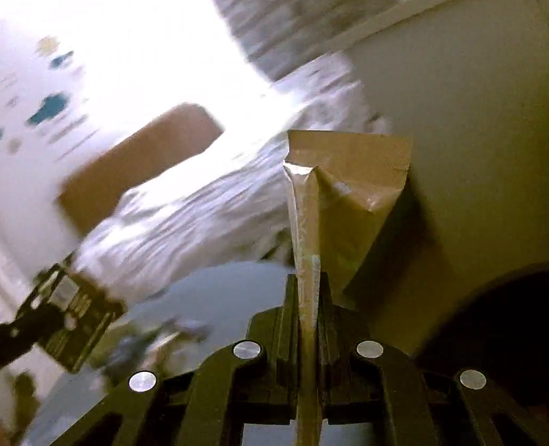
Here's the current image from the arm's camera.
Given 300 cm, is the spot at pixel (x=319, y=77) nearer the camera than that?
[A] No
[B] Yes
[B] Yes
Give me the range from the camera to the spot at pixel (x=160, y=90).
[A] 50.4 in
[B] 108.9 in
[B] 108.9 in
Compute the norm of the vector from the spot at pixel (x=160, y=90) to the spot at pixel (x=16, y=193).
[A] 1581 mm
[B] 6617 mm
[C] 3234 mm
[A] 1581 mm
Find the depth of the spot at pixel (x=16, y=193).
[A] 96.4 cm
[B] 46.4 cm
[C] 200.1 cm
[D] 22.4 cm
[C] 200.1 cm
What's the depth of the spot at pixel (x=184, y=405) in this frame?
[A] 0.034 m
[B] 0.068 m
[B] 0.068 m
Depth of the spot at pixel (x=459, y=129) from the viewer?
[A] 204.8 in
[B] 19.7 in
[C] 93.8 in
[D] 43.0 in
[B] 19.7 in
